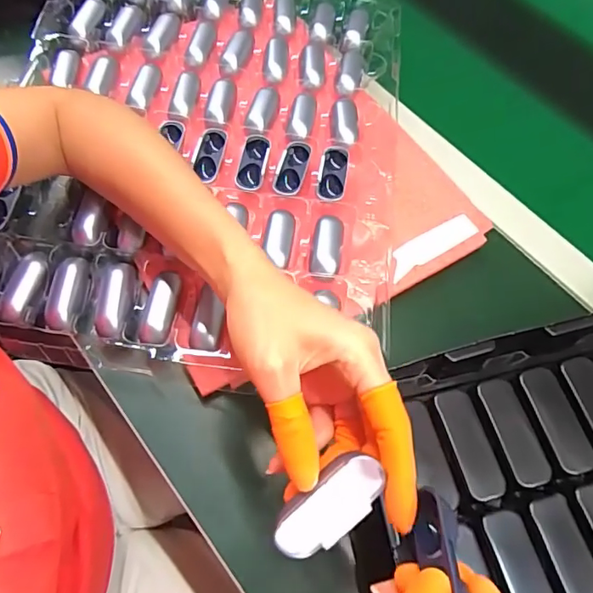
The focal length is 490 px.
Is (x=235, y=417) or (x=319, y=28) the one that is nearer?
(x=235, y=417)

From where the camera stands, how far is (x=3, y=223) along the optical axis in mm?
381

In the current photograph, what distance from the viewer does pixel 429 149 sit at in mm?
474

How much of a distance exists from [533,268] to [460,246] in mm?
80

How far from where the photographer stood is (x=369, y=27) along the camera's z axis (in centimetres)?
50.2

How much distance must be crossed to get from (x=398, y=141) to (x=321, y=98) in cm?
8.3

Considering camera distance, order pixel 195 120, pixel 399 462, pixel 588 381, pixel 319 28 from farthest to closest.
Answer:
pixel 319 28 → pixel 195 120 → pixel 588 381 → pixel 399 462

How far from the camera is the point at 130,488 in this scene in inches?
20.29

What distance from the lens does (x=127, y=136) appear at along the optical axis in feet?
1.052

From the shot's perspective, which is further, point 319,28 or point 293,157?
point 319,28

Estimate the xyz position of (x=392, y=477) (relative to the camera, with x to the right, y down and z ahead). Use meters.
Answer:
(0.042, 0.080, 0.228)

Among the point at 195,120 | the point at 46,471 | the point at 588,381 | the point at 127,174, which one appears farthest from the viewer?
the point at 195,120

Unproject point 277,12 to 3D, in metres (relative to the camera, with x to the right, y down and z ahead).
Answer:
(-0.020, -0.295, 0.485)

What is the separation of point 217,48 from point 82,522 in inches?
16.94

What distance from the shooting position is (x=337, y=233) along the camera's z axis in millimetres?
375

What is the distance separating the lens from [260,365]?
228 mm

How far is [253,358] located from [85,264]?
0.693ft

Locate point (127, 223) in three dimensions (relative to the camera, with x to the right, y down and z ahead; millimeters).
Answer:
(-135, -58, 377)

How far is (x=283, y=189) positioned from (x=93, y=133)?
0.506 ft

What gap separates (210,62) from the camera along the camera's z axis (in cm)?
44.4

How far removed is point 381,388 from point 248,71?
1.170ft

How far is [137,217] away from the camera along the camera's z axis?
0.327 m

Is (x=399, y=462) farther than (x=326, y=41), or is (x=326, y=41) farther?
(x=326, y=41)
